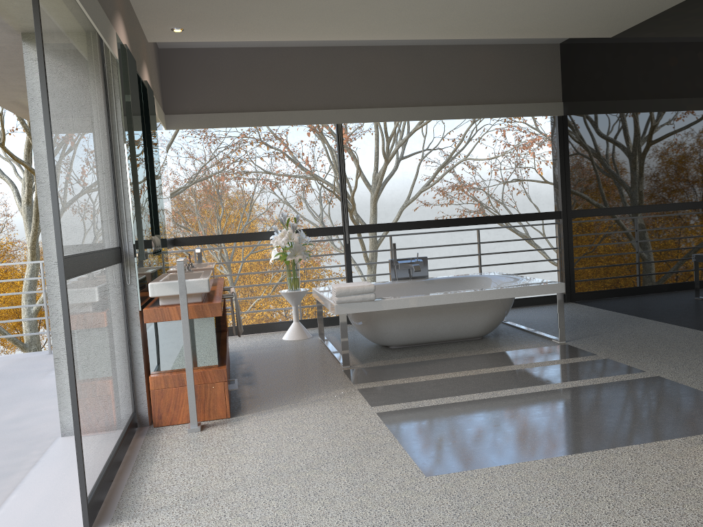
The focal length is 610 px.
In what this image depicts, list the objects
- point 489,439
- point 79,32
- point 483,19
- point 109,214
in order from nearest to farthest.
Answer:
point 489,439, point 109,214, point 79,32, point 483,19

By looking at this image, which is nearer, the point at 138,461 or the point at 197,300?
the point at 138,461

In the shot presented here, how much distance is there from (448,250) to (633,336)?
3.55 m

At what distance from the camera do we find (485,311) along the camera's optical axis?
521cm

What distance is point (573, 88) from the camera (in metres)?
6.79

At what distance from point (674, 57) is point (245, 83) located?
4036 millimetres

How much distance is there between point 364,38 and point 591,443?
4029 millimetres

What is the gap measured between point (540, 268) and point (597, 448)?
642 centimetres

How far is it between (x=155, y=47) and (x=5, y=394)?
11.0 ft

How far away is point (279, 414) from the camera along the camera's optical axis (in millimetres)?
3700

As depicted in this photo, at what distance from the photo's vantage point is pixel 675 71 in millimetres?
5257

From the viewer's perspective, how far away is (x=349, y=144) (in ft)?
51.9

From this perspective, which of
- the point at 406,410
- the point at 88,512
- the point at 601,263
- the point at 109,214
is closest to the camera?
the point at 88,512

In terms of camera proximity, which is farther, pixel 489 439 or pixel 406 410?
pixel 406 410

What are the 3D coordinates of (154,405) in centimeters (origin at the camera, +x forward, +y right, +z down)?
(359, -116, 87)

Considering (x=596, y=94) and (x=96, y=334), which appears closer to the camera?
(x=96, y=334)

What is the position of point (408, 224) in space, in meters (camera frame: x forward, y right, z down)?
(6.77, 0.64, -0.36)

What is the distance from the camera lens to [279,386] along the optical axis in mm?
4327

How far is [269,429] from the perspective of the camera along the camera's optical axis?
3427 mm

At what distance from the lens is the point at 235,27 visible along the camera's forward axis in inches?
196

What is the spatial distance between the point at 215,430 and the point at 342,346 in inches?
58.1

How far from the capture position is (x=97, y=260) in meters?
2.91

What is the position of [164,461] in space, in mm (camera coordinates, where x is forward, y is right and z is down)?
(3061, -941, 1027)
